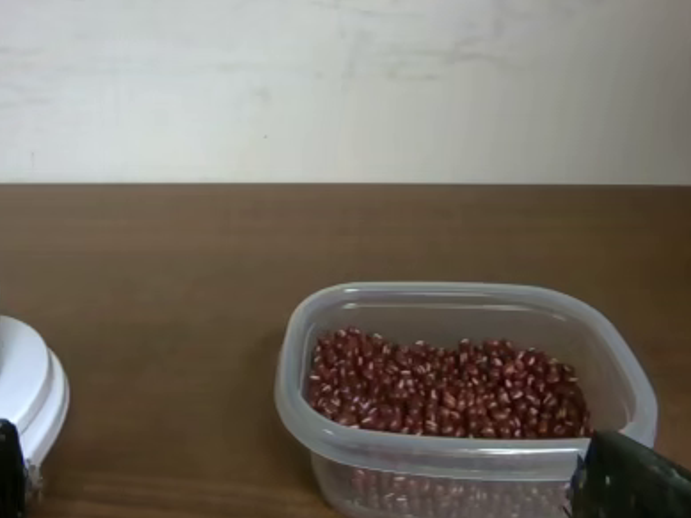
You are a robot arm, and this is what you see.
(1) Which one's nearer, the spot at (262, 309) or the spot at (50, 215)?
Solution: the spot at (262, 309)
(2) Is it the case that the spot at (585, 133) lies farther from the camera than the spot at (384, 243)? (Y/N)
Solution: Y
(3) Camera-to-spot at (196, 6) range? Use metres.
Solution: 0.540 metres
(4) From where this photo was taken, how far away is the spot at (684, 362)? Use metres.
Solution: 0.383 metres
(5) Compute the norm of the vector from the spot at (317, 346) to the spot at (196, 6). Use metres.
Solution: 0.397 metres
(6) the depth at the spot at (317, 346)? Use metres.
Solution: 0.302 metres
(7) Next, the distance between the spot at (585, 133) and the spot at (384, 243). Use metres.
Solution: 0.255 metres
